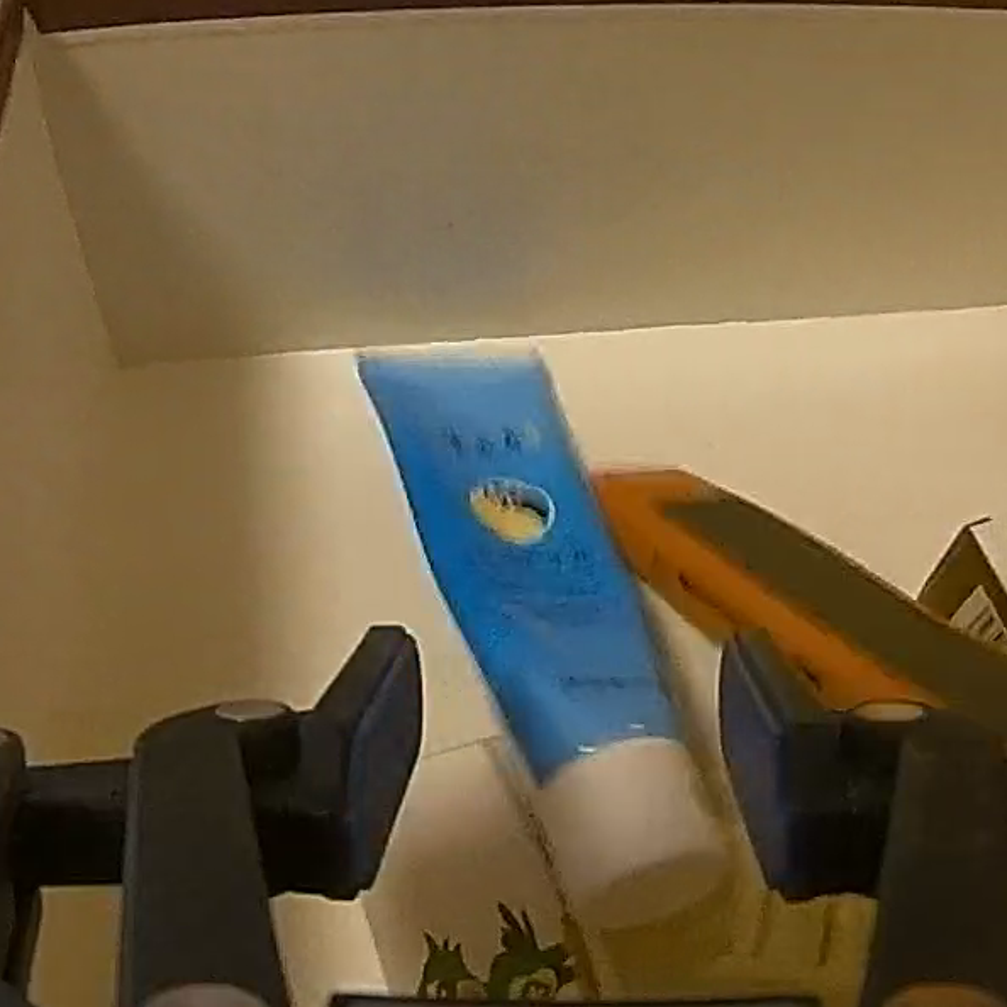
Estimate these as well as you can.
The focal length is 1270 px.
Splitting the image down the middle and listing items per half, on which half's list, left or right, does the white brown-rimmed cardboard box @ 812,222 appear? Answer in JSON.
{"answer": "right"}
What sign is the white brown-rimmed cardboard box @ 812,222's horizontal offset from centre if leftward counts as positive, positive or negative? Answer in JSON.
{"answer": "negative"}
